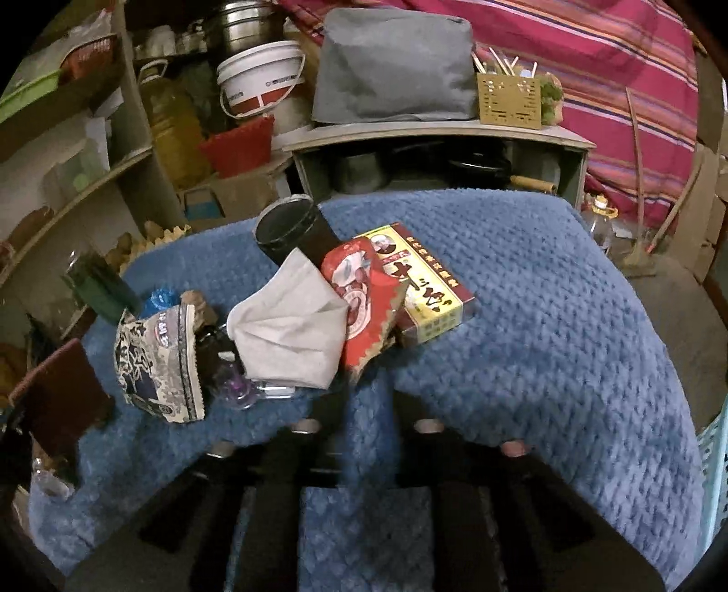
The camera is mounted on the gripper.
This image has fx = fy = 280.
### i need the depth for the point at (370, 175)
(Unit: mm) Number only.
735

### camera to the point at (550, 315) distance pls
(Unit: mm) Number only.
177

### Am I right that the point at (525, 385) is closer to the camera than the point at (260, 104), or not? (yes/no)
yes

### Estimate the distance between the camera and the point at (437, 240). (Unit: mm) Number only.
265

